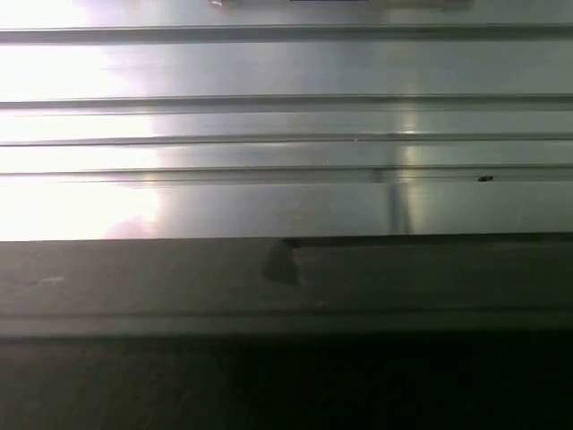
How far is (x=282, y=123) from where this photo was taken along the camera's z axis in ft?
0.667

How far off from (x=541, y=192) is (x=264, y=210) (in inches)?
6.82

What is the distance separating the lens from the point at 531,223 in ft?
0.698

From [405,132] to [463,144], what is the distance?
0.037 meters

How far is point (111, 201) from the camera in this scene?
0.216 meters

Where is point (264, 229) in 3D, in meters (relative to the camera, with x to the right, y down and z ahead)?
(-0.012, 0.007, 0.217)

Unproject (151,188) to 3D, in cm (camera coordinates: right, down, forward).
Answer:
(-8.1, -1.8, 21.6)

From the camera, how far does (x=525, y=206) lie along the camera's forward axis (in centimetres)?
22.0

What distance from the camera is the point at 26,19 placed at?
19.6cm

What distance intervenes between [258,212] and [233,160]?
3.6 centimetres

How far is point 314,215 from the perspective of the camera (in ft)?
0.721

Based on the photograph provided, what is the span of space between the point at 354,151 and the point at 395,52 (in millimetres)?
59

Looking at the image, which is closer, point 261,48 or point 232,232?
point 261,48

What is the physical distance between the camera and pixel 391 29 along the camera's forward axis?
0.198 metres

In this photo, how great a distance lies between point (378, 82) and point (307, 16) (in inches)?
2.14

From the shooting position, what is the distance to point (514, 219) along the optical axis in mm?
216

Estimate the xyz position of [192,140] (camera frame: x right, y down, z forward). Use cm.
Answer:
(-5.3, -4.5, 20.5)

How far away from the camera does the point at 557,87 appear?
200 mm

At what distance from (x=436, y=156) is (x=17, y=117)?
0.800 feet
